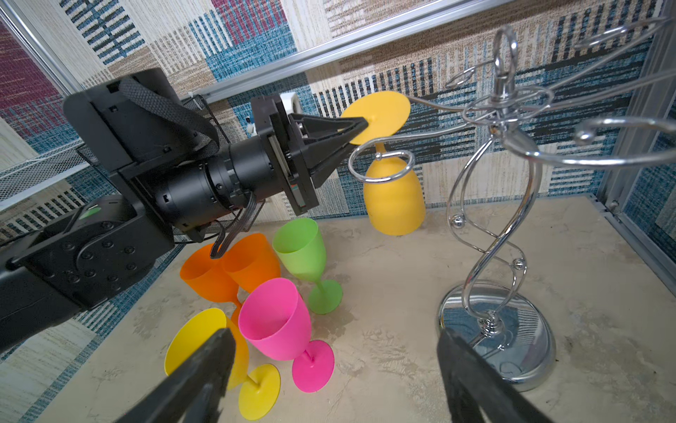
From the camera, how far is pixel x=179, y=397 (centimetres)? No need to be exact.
7
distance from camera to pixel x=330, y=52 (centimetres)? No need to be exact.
42
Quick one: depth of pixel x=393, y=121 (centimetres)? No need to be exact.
23
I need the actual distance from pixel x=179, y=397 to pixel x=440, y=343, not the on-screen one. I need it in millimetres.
90
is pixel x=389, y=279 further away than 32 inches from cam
No.
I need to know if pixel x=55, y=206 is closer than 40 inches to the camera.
Yes.
